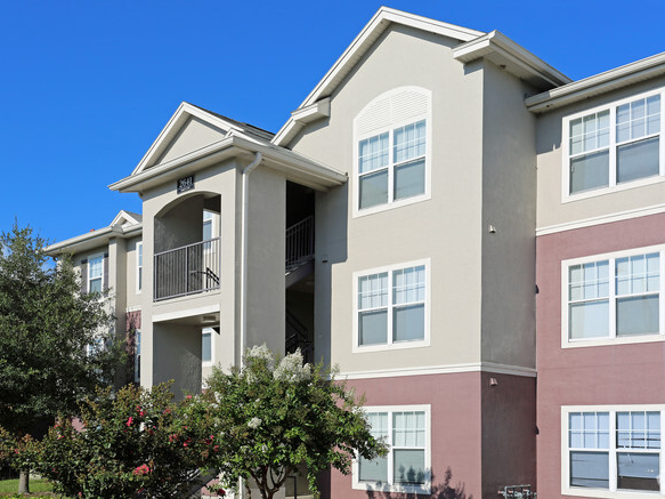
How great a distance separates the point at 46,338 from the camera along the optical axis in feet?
74.5

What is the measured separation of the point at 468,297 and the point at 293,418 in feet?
15.6

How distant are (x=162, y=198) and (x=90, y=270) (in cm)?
933

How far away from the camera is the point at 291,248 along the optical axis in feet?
66.6

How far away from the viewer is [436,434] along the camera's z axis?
51.4 ft

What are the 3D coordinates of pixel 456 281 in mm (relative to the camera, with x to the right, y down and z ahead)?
(2429, 624, 15920)

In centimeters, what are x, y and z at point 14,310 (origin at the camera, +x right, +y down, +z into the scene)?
(-929, 176, 2354)

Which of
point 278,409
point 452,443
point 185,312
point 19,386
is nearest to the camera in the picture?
point 278,409

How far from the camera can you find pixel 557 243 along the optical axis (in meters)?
16.5

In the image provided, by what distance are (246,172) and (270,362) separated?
503 cm

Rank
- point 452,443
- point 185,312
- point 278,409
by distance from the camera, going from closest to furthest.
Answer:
1. point 278,409
2. point 452,443
3. point 185,312

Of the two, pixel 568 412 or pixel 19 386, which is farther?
pixel 19 386

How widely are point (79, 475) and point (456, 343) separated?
773cm

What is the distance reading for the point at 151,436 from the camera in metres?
11.0

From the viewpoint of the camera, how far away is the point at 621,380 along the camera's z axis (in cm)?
1499

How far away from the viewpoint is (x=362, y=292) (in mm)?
17780

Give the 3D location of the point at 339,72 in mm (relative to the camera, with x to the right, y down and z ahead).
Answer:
(158, -4113, 18896)

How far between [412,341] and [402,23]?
6.91m

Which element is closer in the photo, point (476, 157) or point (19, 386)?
point (476, 157)

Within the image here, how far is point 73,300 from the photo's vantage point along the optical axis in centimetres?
2409

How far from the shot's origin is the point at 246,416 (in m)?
12.6

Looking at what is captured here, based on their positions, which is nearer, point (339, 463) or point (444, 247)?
point (339, 463)

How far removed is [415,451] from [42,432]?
19.6m
